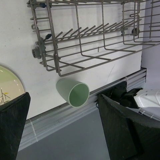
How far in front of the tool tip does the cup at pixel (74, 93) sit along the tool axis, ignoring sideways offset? 6.8 in.
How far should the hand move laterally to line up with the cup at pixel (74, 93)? Right 0.9 in.
